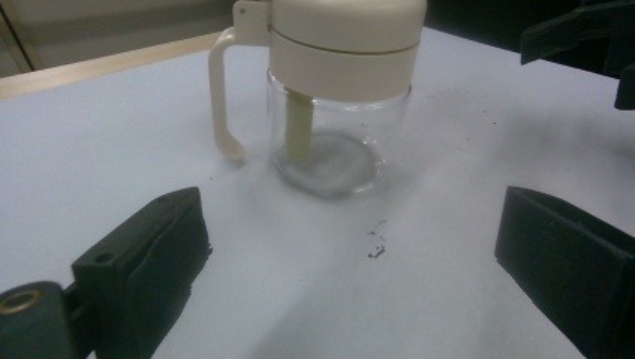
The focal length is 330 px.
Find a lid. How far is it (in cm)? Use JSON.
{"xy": [336, 26], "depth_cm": 14.2}
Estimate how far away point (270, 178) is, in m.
0.219
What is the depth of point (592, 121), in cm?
31.9
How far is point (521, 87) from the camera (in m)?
0.367
